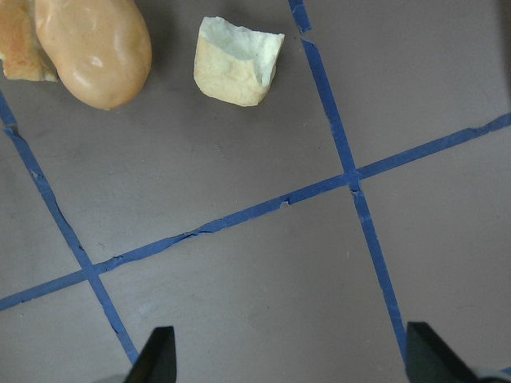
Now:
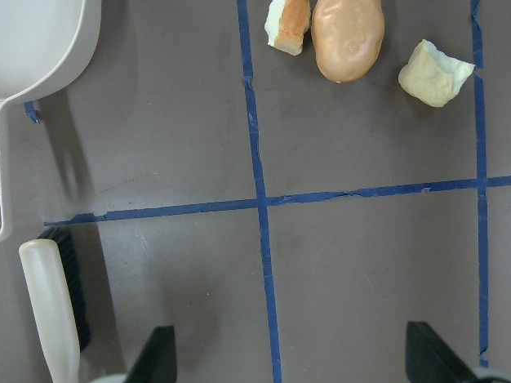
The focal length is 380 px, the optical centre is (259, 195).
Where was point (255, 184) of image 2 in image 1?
[74, 253]
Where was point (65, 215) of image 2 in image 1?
out of view
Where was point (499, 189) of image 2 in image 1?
[375, 179]
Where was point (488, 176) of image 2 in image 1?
[358, 167]
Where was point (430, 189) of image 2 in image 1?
[290, 202]
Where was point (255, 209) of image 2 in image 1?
[86, 282]
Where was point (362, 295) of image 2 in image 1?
[248, 342]
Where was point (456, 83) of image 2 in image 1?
[264, 69]
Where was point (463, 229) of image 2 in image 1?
[345, 238]
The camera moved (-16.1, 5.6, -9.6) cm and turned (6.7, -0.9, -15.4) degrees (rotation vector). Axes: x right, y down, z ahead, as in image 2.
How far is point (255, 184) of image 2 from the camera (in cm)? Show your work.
Match in image 1: (74, 253)
Lens distortion: small
With the camera's turn undone = (74, 253) rotated by (-6.7, 0.9, 15.4) degrees = (63, 247)
Disparity in x = 63 - 255 = -192 px
Pixels from centre = 63 - 259 = -196 px
Depth = (focal length * move right - pixels from centre * move ahead) / disparity = (380 * (-16.1) - (-196) * (-9.6)) / (-192) = (-6118 - 1881.6) / (-192) = -7999.6 / (-192) = 41.7 cm
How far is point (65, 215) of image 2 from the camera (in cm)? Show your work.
Match in image 1: out of view, so can't triangulate
Estimated depth ≈ 43.0 cm
